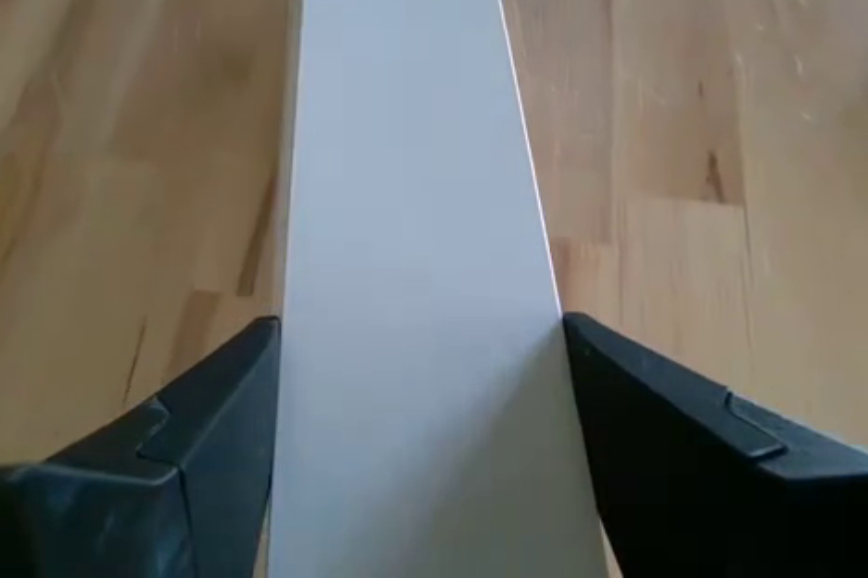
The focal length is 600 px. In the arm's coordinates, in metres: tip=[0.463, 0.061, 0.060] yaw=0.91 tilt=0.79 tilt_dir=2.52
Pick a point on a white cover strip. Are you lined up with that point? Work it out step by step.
White cover strip: at (409, 189)
Where the gripper would land if lowered vertically: (428, 349)
Offset right in the image: about -0.003 m
Offset up in the image: about 0.028 m
Image right, in the arm's axes = (cos(yaw), sin(yaw)) = (cos(0.91), sin(0.91)) = (0.614, 0.790)
Image up, in the arm's axes = (-sin(yaw), cos(yaw)) = (-0.790, 0.614)
Move = offset right * image right + offset up * image up = -0.003 * (0.614, 0.790) + 0.028 * (-0.790, 0.614) = (-0.024, 0.015) m
Goal = tip + move = (0.463, 0.061) + (-0.024, 0.015) = (0.439, 0.076) m
Distance to move = sqrt((-0.024)^2 + 0.015^2) = 0.028 m
Lined up (within 0.02 m)? 0.028 >= 0.02, so no
